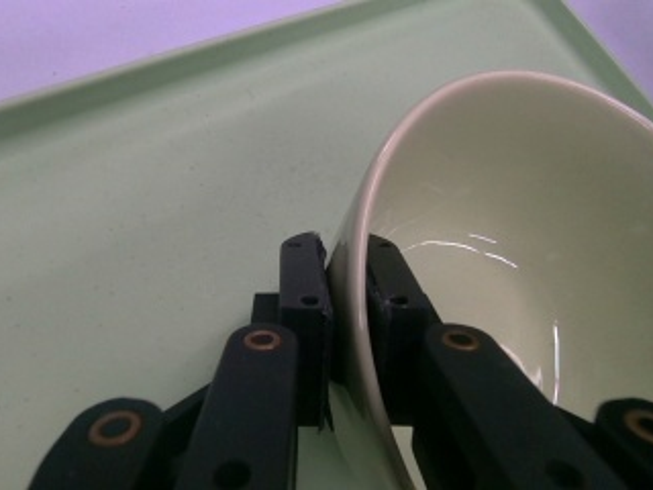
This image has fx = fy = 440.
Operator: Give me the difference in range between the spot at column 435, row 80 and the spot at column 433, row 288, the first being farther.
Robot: 0.05 meters
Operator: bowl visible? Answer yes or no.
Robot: Yes
